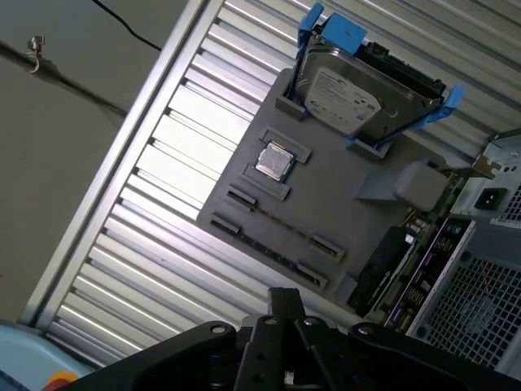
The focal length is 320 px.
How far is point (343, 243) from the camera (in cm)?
36.3
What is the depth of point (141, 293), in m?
0.376
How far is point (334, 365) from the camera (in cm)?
8.5
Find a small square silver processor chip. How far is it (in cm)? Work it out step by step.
Pixel: (275, 160)
Opposite edges: (260, 153), (288, 169)
Size in pixels = √((288 - 260)² + (169 - 153)²) = 32 px
Real size ≈ 3.6 cm
Depth = focal length · real size / size in pixels = 320 · 3.6 / 32 = 36.0 cm
